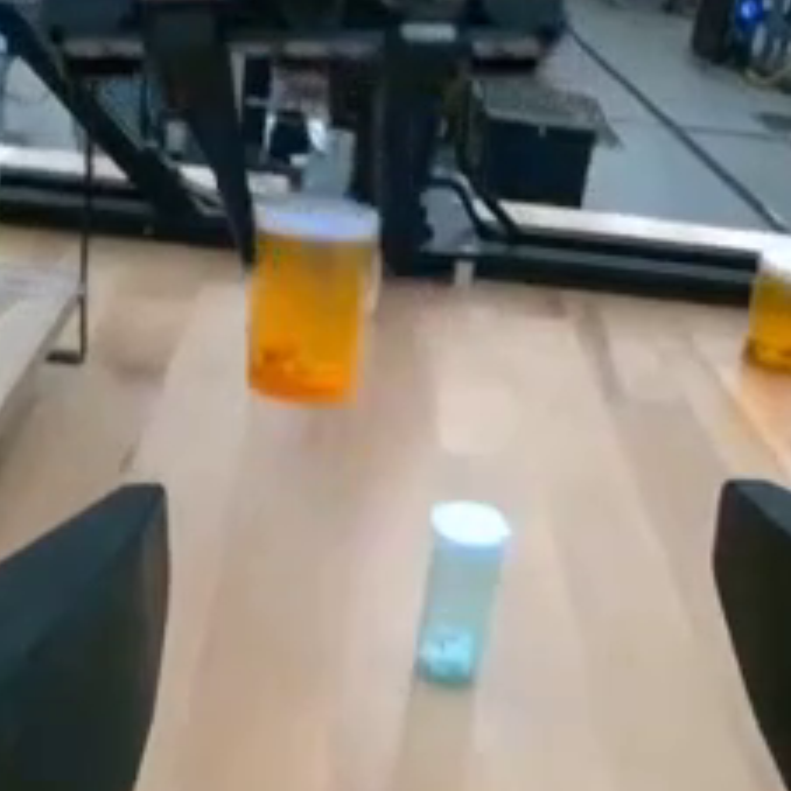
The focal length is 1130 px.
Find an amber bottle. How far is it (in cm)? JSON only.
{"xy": [313, 299], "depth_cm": 39.3}
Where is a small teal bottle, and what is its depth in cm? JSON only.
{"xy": [460, 593], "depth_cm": 38.7}
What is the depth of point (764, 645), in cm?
9.7
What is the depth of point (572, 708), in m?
0.396
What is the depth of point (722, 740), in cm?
38.8
